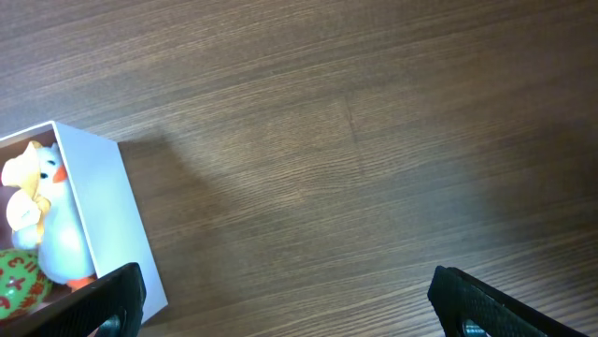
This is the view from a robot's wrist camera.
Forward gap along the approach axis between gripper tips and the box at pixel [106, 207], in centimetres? Around 16.7 centimetres forward.
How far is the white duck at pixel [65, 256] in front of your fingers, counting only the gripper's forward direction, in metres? 0.129 metres.
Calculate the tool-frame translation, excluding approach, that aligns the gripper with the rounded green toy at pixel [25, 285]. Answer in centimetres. It's 25.4 centimetres to the left and 14.5 centimetres down in the gripper's frame.
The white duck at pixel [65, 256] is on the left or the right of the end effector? Left, judging by the image.
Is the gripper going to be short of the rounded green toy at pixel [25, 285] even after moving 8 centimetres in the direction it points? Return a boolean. True
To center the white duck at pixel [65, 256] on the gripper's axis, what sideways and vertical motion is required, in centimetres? To line the gripper up with the white duck at pixel [65, 256] in its own frame, it should move 19.8 centimetres to the left and 10.5 centimetres down.
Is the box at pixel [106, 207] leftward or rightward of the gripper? Left, no doubt.
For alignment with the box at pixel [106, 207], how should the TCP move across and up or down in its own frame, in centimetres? Aligning the claw with the box at pixel [106, 207] in the end effector's frame takes 17.7 centimetres to the left and 7.9 centimetres down.
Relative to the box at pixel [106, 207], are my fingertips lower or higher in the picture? The fingertips are lower in the picture.
